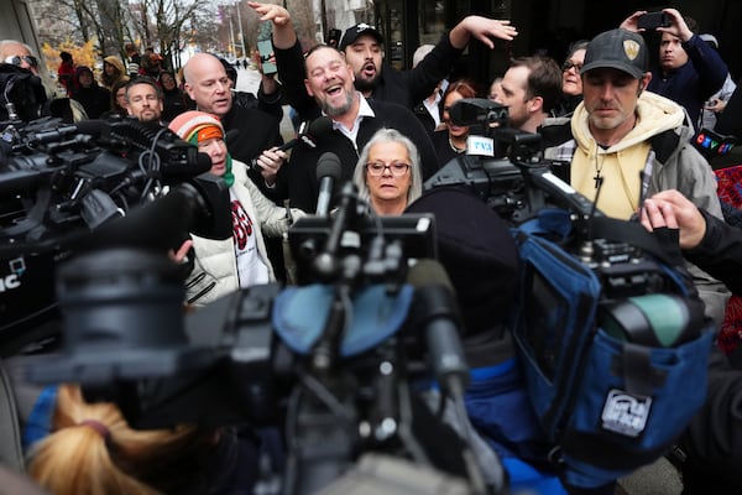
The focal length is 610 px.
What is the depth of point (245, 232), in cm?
189.7
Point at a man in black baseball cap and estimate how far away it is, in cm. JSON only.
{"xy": [631, 142], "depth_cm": 156.9}
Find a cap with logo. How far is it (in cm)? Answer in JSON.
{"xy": [617, 52], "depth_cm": 159.2}
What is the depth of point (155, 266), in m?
0.601
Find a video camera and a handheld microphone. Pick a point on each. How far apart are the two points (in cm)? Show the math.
Video camera: pixel (273, 344), depth ≈ 70.2 cm
Handheld microphone: pixel (439, 324), depth ≈ 67.6 cm
Gap across the image ≈ 18.8 cm
Depth gap = 70.2 - 67.6 = 2.6 cm
Total distance = √(gap across the image² + depth gap²) = √(18.8² + 2.6²) = 19.0 cm
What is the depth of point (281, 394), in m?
0.712
